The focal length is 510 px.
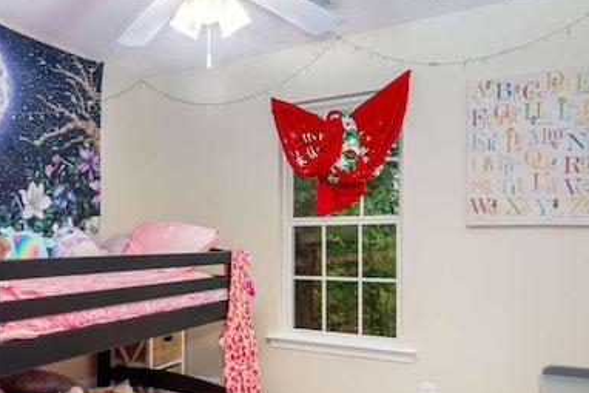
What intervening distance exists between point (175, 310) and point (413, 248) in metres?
1.39

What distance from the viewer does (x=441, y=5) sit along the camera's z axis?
290cm

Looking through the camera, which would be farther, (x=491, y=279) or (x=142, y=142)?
(x=142, y=142)

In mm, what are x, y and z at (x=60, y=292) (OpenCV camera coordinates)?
(-860, 350, 1758)

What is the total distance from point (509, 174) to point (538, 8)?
0.83m

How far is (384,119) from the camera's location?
9.96ft

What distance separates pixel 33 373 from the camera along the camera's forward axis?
2.43 meters

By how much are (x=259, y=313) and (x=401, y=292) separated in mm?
916

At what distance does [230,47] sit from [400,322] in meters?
1.98

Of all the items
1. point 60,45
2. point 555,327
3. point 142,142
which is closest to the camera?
point 555,327

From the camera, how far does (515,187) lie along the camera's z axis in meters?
2.79

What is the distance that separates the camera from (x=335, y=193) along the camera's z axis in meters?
3.20

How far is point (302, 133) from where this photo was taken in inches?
127

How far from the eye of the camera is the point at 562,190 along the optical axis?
2.71 metres

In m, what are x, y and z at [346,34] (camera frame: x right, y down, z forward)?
(0.29, -0.94, 3.21)

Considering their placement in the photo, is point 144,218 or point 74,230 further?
point 144,218

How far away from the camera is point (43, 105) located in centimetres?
303

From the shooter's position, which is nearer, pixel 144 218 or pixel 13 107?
pixel 13 107

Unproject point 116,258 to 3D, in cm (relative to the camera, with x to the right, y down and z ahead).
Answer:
(-73, 25, 201)

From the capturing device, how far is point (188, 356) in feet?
11.5

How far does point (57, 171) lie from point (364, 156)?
1892 mm

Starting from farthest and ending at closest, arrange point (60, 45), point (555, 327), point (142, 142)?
1. point (142, 142)
2. point (60, 45)
3. point (555, 327)

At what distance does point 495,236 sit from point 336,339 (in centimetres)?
106
